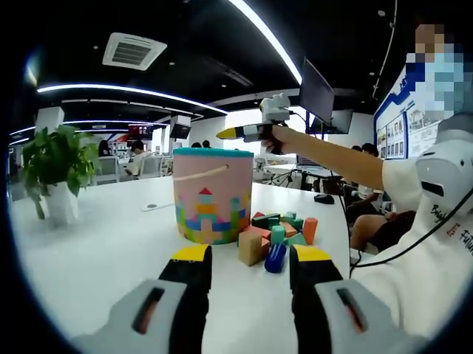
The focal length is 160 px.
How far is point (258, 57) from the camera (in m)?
2.377
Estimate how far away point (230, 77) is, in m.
3.247
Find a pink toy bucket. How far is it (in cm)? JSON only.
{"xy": [212, 177], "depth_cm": 28.8}
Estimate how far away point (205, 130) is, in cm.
627.3
